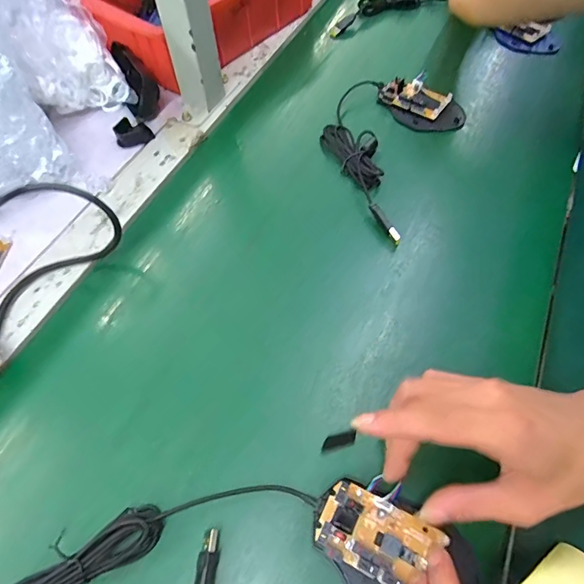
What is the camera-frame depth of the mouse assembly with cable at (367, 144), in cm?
47.1
